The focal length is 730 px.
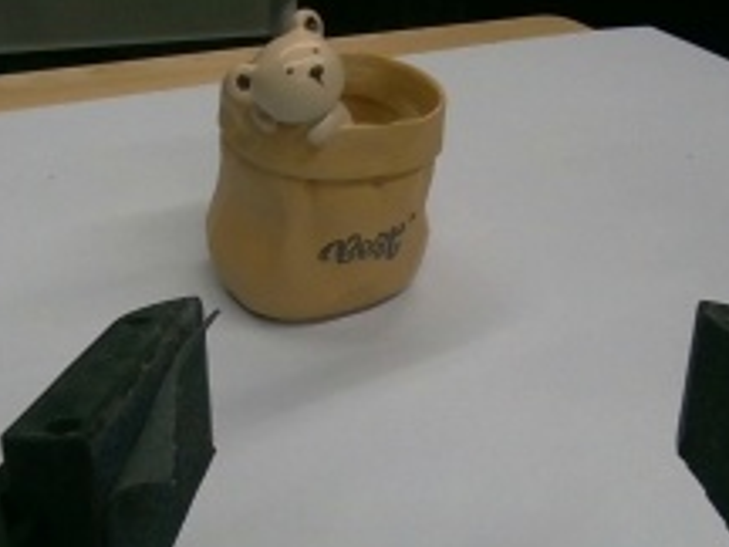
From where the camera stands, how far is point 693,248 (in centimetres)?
35.1

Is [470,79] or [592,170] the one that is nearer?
[592,170]

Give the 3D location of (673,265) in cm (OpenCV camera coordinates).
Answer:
(14.2, -0.4, 33.5)

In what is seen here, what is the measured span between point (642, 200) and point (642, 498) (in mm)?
204

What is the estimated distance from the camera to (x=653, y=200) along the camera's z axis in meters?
0.385

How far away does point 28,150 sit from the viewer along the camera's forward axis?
0.353 meters

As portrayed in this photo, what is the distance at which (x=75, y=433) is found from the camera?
0.066m

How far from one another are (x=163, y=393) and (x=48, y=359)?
0.578ft

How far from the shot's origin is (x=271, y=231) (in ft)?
0.813

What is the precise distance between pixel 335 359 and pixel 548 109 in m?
0.282

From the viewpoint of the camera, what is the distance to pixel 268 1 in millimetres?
1755

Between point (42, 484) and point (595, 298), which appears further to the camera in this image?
point (595, 298)

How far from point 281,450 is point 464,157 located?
23.0 cm

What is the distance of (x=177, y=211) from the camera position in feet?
1.064

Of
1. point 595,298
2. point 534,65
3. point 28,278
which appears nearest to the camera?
point 28,278

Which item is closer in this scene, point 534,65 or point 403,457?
point 403,457

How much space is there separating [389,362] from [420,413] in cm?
2.5

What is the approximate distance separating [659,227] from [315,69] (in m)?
0.223

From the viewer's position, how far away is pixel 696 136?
1.515ft

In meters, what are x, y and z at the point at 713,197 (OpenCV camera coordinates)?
(0.189, -0.041, 0.395)

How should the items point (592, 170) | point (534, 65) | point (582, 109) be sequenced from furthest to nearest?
point (534, 65)
point (582, 109)
point (592, 170)

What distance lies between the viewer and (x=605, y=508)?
0.217m

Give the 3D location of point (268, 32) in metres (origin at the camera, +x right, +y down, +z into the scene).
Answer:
(-0.231, -0.581, 1.799)
